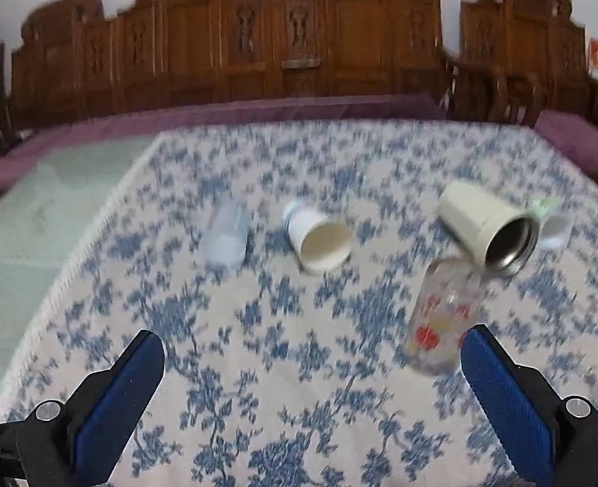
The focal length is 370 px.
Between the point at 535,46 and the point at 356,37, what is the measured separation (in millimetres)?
859

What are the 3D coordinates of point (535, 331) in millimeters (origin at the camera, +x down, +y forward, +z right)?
(103, 350, 267)

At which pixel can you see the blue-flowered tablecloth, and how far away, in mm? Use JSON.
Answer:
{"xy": [291, 396], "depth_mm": 320}

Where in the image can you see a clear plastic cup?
(228, 233)

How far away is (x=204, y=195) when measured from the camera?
2.013ft

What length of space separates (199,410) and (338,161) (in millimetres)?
527

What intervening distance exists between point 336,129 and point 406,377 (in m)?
0.64

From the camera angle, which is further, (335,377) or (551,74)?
(551,74)

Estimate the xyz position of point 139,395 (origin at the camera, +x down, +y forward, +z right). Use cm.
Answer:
(4.5, 9.5, -4.7)

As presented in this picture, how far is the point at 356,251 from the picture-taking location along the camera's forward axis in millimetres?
483

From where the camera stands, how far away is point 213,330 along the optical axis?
38.5 cm

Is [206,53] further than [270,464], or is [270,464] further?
[206,53]

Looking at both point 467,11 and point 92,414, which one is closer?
point 92,414

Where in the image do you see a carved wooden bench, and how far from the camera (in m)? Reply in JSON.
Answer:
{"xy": [297, 41], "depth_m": 1.345}

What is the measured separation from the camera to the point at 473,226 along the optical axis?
1.364ft

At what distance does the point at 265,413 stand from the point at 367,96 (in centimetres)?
136.9

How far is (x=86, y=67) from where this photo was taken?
1.39 metres

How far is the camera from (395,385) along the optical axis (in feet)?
1.06

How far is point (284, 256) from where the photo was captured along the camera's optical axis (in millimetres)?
480

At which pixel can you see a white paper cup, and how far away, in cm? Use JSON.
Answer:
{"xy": [319, 235], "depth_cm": 43.3}

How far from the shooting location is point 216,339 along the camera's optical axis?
0.38 meters
